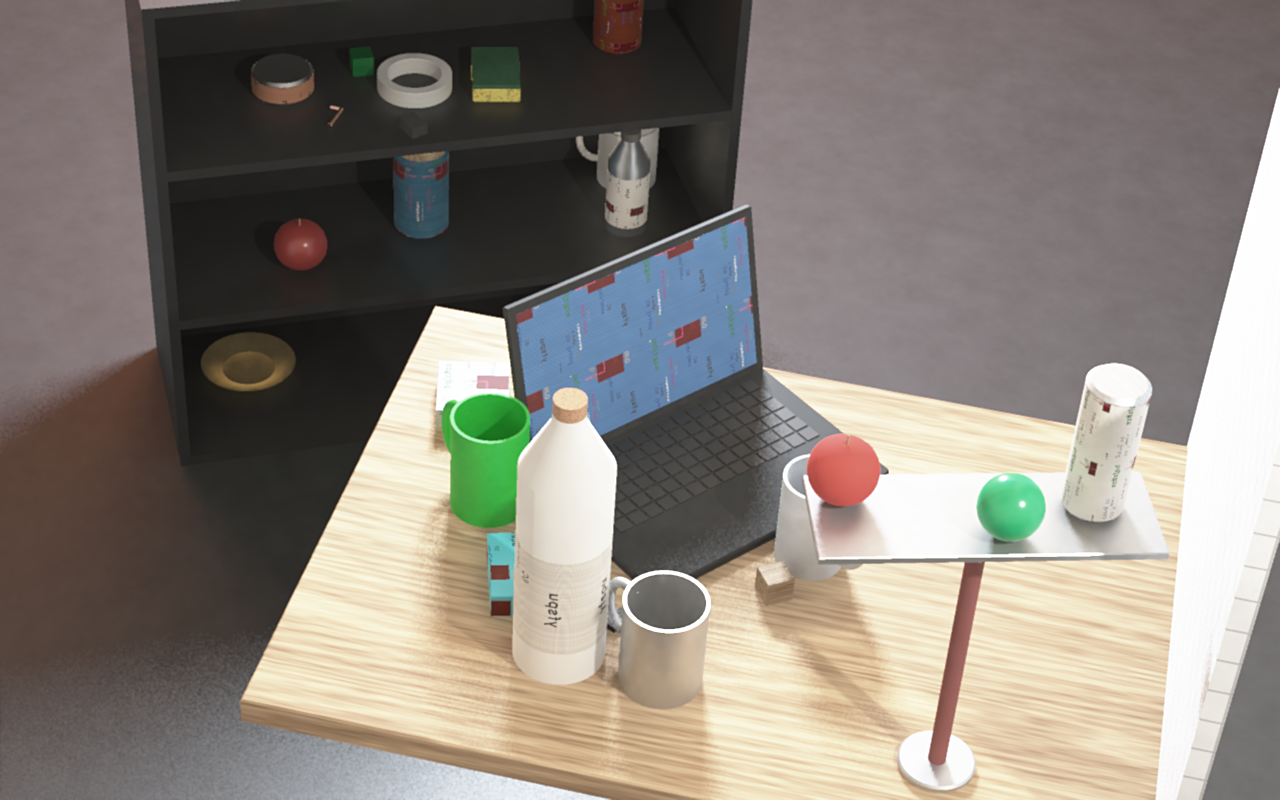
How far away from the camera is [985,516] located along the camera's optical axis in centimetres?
200.6

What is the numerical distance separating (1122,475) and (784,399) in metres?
0.66

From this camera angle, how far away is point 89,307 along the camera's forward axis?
384.4 centimetres

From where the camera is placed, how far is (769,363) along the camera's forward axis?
3827mm

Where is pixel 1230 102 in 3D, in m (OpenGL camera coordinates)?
(1.074, 0.541, -4.484)

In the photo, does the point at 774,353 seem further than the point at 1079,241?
No

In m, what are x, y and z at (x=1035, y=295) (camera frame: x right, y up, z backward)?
(0.641, 0.169, -4.000)

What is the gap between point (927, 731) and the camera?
7.458 ft

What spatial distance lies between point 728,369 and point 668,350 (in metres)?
0.09

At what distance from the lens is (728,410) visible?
2.61 metres

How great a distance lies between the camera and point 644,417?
2.58m

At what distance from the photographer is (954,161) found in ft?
14.07

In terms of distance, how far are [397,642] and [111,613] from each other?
1112 mm

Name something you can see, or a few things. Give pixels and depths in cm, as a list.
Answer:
- can [1105,442]: 199.4 cm
- cube [774,583]: 238.5 cm

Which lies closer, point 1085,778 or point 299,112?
point 1085,778

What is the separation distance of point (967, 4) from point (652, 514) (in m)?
2.47

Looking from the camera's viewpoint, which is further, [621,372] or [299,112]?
[299,112]

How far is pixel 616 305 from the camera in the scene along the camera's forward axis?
250.3 cm
